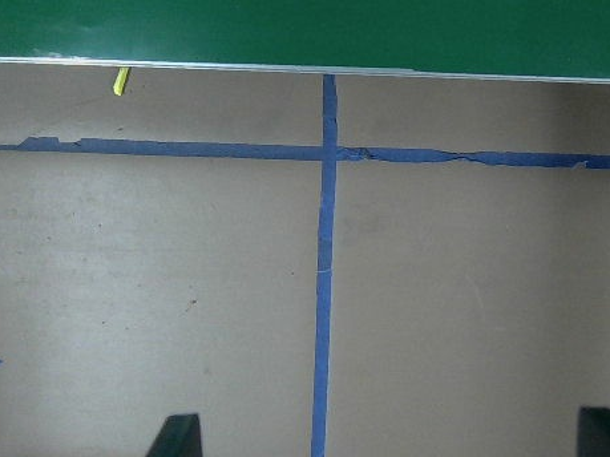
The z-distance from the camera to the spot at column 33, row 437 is 0.478 m.
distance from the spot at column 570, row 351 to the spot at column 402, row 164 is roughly 0.186 m
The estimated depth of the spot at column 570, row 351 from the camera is 0.445 m.
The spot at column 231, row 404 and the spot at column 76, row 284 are 0.143 m apart.
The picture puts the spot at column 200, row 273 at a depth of 0.452 m.
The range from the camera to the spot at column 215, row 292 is 0.454 m.
